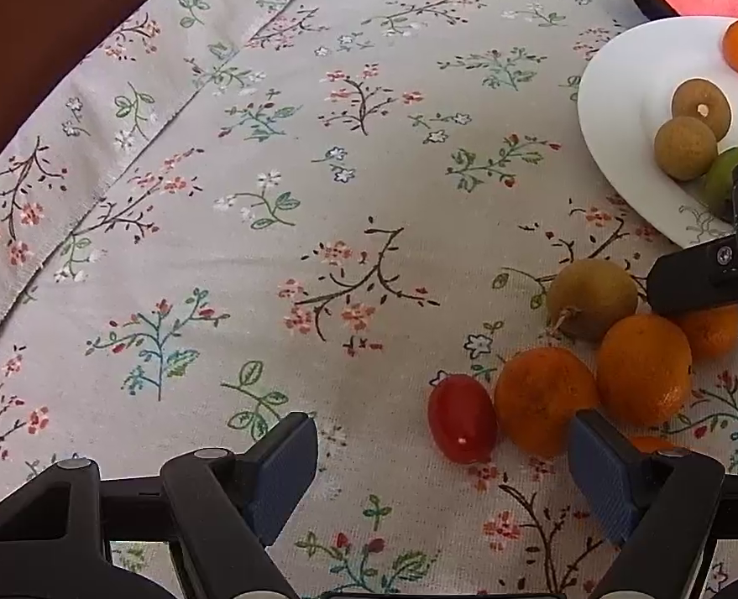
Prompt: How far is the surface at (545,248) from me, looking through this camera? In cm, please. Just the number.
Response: 22.6

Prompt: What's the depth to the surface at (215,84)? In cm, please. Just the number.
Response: 33.0

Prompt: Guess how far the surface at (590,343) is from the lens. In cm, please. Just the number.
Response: 19.9

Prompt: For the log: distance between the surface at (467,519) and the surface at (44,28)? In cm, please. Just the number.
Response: 29.7

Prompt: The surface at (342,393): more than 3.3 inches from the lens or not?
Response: Yes

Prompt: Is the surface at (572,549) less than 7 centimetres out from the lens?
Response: No

